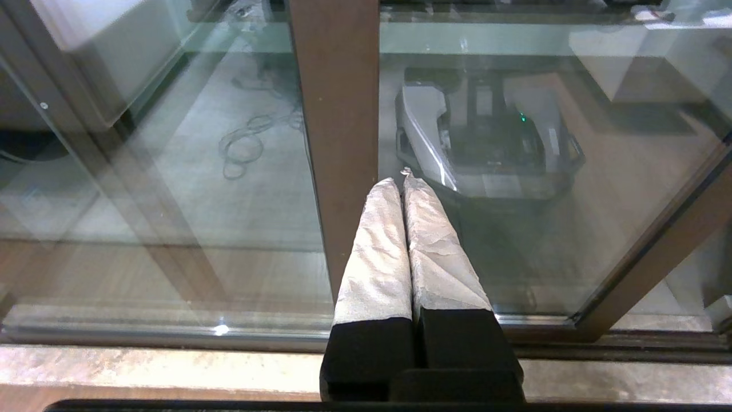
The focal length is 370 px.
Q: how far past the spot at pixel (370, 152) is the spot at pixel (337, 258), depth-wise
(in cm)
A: 12.3 cm
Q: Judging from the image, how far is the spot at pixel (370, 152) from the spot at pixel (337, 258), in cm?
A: 16.2 cm
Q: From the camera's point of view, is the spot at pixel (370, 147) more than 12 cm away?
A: Yes
